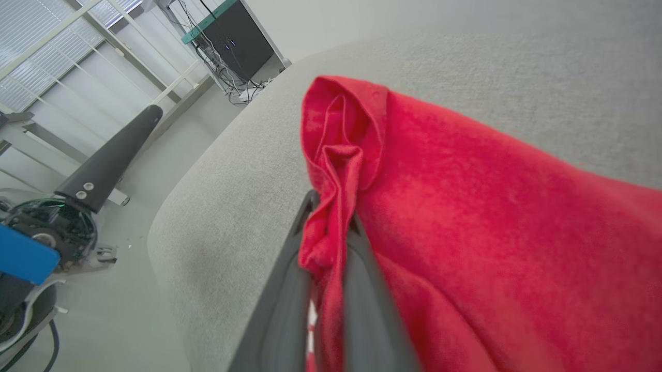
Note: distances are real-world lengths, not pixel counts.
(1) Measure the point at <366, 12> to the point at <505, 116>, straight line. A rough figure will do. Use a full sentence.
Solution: The actual distance between the point at <366, 12> and the point at <505, 116> is close to 25 inches.
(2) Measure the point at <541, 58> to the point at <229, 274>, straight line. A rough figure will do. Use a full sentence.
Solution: The actual distance between the point at <541, 58> and the point at <229, 274> is close to 12 inches.
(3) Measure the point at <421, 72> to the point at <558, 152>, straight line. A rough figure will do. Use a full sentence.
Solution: The actual distance between the point at <421, 72> and the point at <558, 152> is close to 6 inches.
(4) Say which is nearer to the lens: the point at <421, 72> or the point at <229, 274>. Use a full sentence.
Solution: Between the point at <421, 72> and the point at <229, 274>, the one more in the foreground is the point at <229, 274>.
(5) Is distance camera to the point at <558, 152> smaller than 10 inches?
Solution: Yes
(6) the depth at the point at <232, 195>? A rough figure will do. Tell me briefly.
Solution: The camera depth at the point at <232, 195> is 11 inches.
